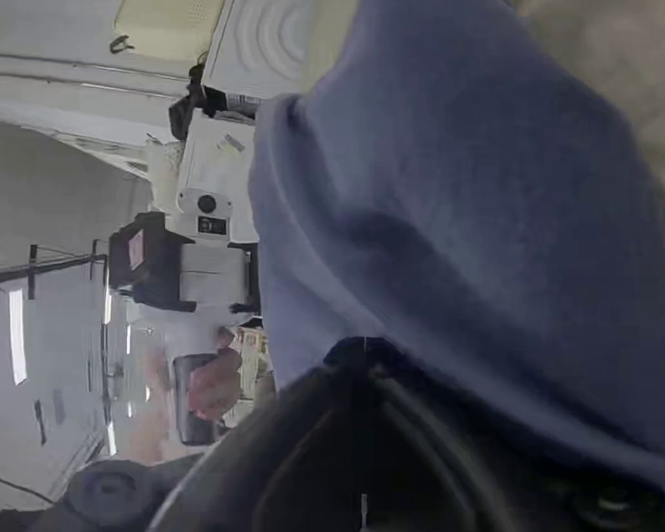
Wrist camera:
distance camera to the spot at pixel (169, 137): 204.6 cm.
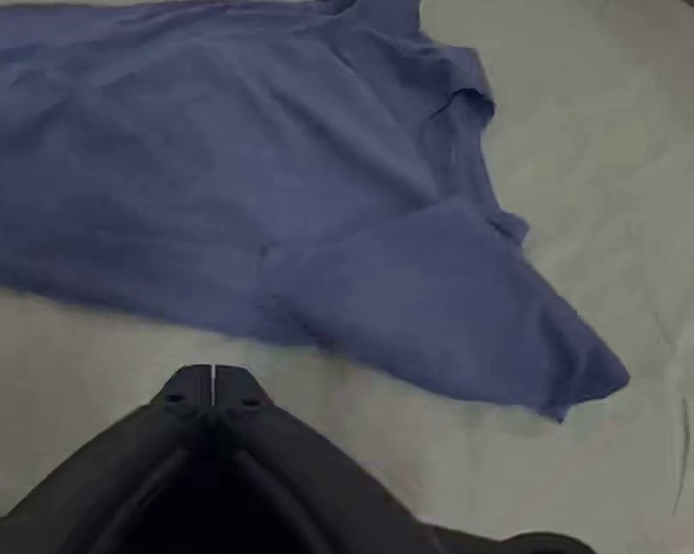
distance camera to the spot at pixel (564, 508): 24.9 cm.
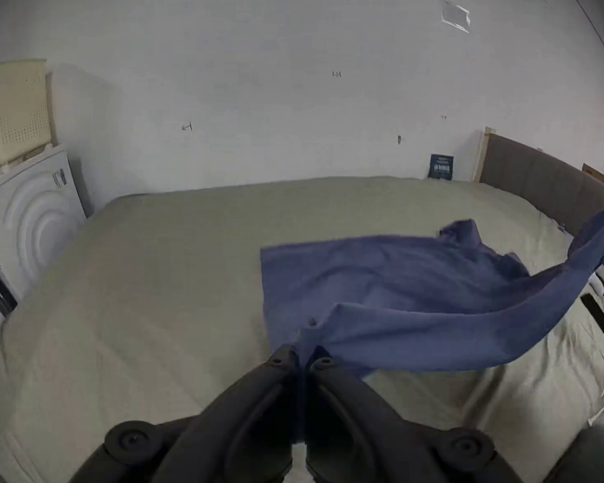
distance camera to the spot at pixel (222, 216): 67.4 cm.
